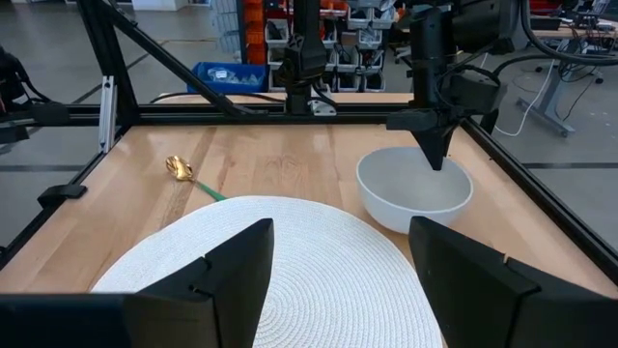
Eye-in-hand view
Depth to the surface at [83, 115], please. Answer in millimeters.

That's 648 millimeters.

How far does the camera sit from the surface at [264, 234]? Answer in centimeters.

Around 8.9 centimeters.

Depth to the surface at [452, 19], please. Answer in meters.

0.369 meters or so.

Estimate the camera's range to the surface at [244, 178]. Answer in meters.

0.508 meters.

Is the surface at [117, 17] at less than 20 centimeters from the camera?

nope

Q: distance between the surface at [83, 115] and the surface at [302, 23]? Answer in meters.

Roughly 0.494 meters in a straight line.

